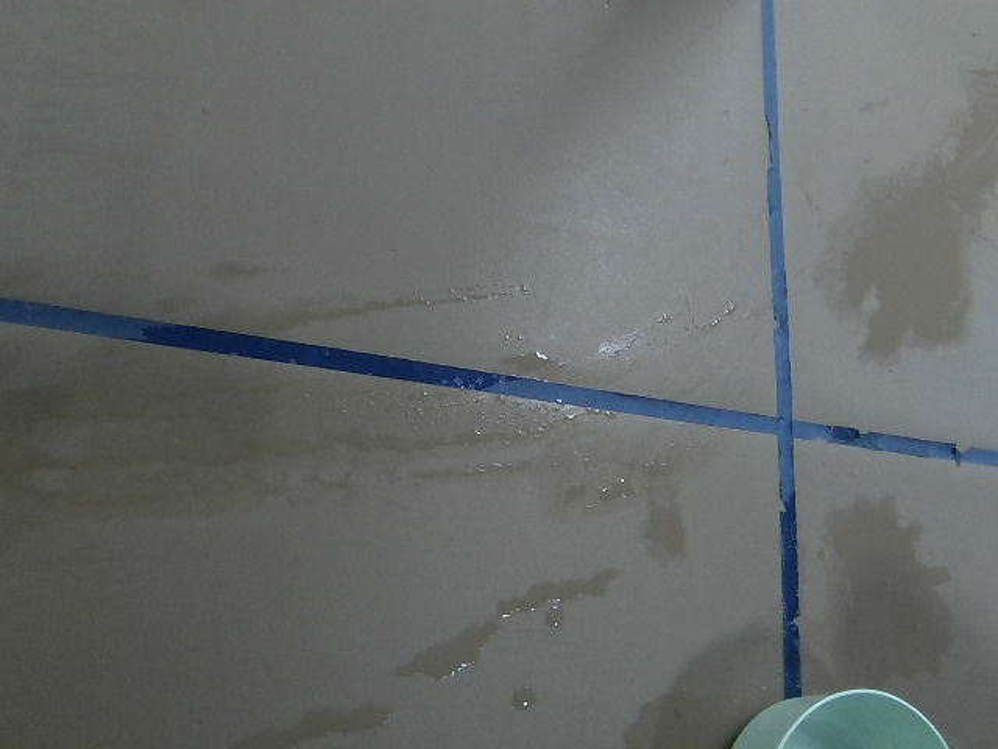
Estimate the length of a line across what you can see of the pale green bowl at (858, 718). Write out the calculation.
Real size ≈ 7.7 cm
Opposite edges: (755, 719), (925, 719)
Apparent size = 925 - 755 = 170 px
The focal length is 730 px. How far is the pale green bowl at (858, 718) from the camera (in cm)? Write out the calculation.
Depth = focal length * real size / apparent size = 730 * 7.7 / 170 = 33.1 cm
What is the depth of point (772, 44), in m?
0.46
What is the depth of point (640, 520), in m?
0.36
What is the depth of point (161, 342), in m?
0.31
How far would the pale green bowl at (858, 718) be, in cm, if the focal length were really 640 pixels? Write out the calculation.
Depth = focal length * real size / apparent size = 640 * 7.7 / 170 = 29.0 cm
